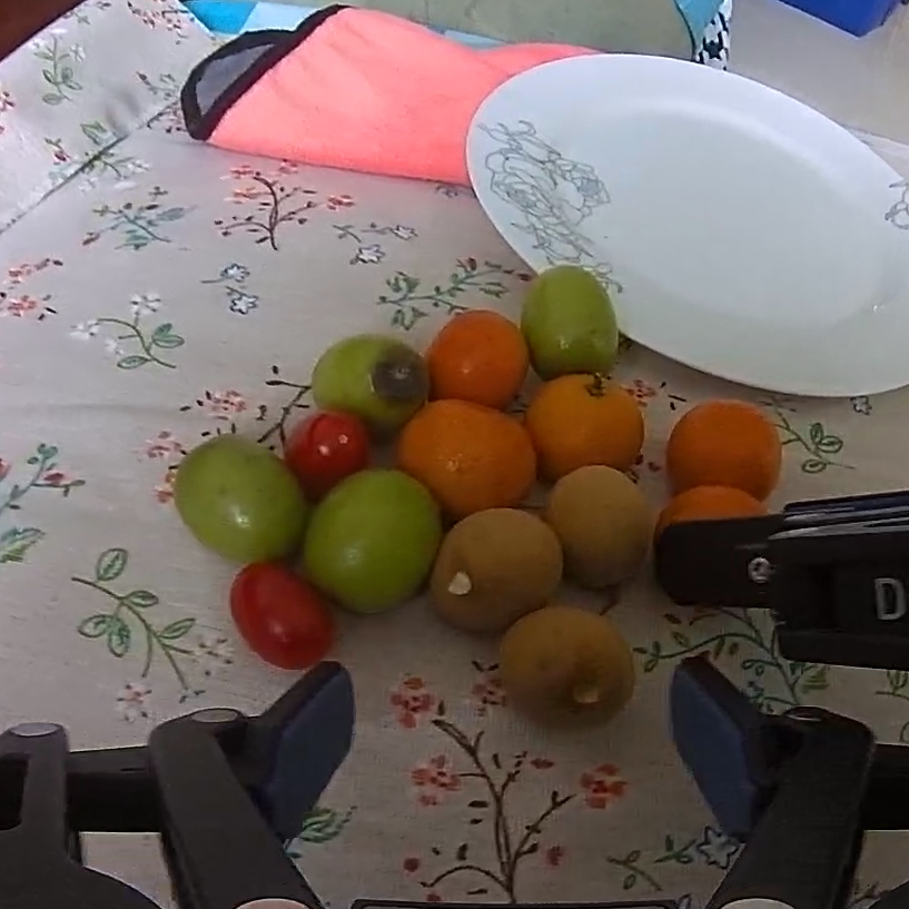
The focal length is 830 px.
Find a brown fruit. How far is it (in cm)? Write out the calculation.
Position in the image: (562, 660)
Edges: (501, 666), (633, 666)
Apparent span = 633 - 501 = 132 px
True span ≈ 2.8 cm
Depth = focal length · true span / apparent span = 830 · 2.8 / 132 = 17.6 cm
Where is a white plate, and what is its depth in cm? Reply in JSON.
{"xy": [753, 243], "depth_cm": 30.4}
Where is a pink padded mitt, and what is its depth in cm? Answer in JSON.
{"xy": [371, 92], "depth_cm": 30.4}
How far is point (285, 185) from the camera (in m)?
0.29
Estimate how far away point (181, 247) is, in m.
0.26
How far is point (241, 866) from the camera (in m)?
0.07
